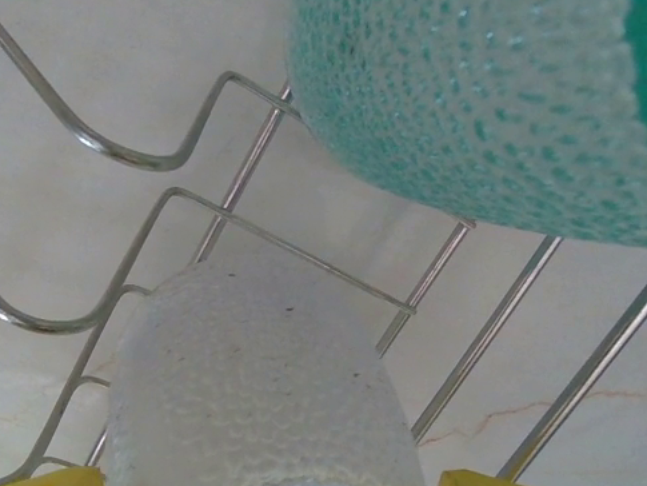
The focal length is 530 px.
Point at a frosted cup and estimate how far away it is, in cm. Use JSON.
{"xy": [266, 427], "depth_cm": 8.3}
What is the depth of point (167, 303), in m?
0.118
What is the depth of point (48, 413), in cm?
18.3
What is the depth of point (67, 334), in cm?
17.3
